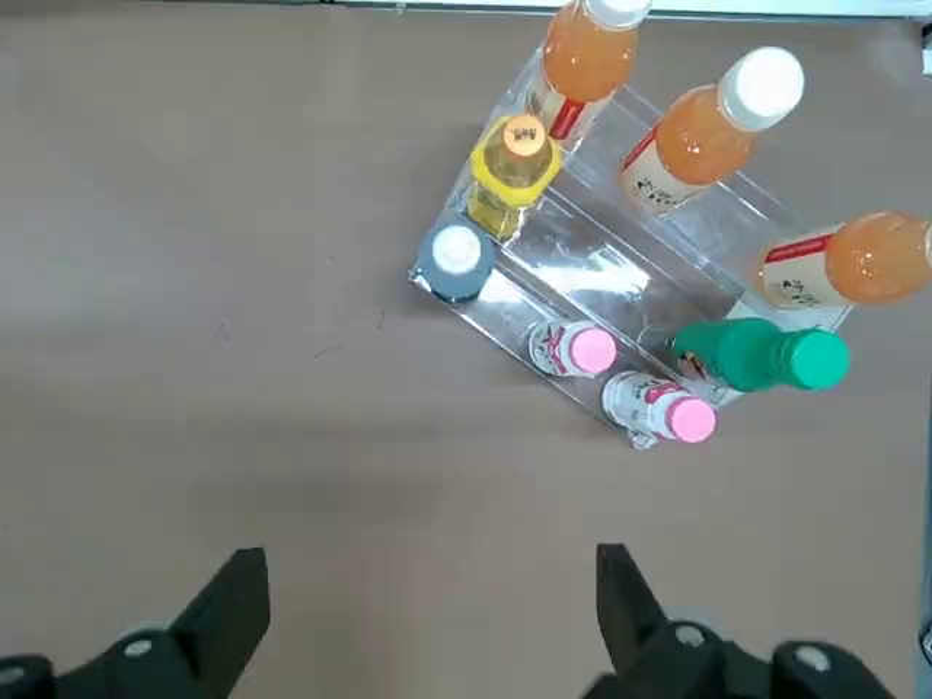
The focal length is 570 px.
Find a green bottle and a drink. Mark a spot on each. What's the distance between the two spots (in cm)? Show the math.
Green bottle: at (749, 356), depth ≈ 45.9 cm
Drink: at (701, 141), depth ≈ 35.6 cm
Offset across the image ≈ 15.9 cm
Depth offset = 45.9 - 35.6 = 10.3 cm
Distance = sqrt(offset across the image^2 + depth offset^2) = sqrt(15.9^2 + 10.3^2) = 18.9 cm
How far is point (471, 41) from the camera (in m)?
0.681
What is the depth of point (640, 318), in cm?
62.9
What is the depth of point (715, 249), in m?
0.484
